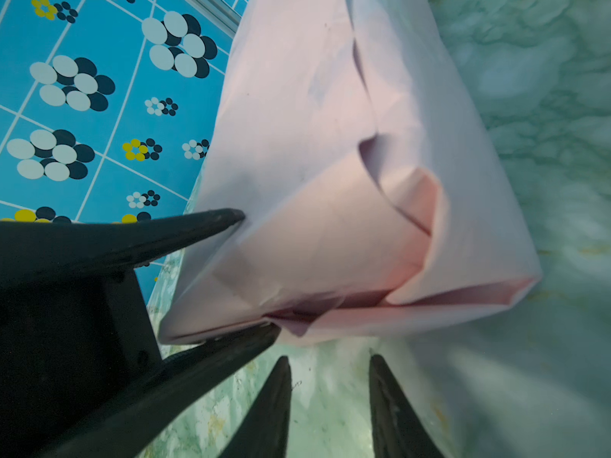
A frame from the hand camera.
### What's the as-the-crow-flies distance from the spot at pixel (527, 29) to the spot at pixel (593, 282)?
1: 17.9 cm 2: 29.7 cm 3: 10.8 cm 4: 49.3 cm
3: 10.8 cm

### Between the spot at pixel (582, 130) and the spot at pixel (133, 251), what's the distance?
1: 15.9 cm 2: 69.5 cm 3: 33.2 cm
1: 15.9 cm

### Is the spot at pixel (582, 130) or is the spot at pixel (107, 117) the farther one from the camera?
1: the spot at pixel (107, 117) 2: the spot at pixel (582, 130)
1: the spot at pixel (107, 117)

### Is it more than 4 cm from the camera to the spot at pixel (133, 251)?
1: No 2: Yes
2: Yes

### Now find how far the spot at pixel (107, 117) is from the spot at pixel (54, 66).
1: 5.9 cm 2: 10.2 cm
2: 10.2 cm

